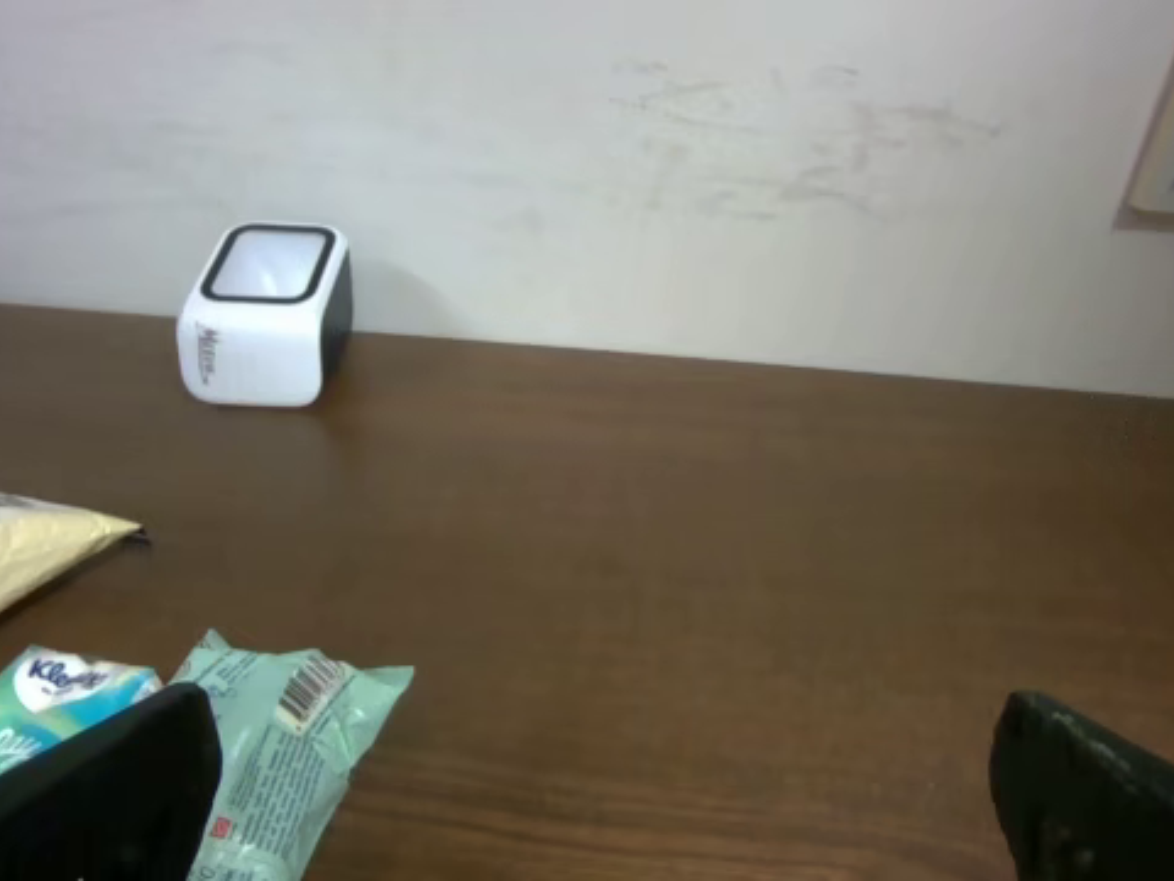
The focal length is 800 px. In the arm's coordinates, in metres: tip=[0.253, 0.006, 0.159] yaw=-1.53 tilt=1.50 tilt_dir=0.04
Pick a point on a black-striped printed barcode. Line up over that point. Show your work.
Black-striped printed barcode: pixel (311, 686)
Where the gripper would land: below the picture
Offset right in the picture: about -0.092 m
Offset up in the picture: about 0.125 m
Picture right, in the arm's axes = (cos(yaw), sin(yaw)) = (cos(-1.53), sin(-1.53)) = (0.041, -0.999)
Picture up, in the arm's axes = (-sin(yaw), cos(yaw)) = (0.999, 0.041)
Move = offset right * picture right + offset up * picture up = -0.092 * (0.041, -0.999) + 0.125 * (0.999, 0.041) = (0.121, 0.097) m
Goal = tip + move = (0.253, 0.006) + (0.121, 0.097) = (0.374, 0.103) m
Length of the move = sqrt(0.121^2 + 0.097^2) = 0.155 m
Lined up already (within 0.02 m)? 0.155 >= 0.02, so no
